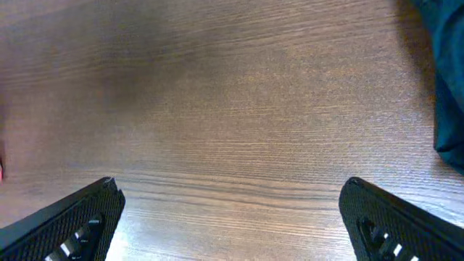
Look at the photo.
**distance from fingertips to the navy garment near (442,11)?**
around 220 millimeters

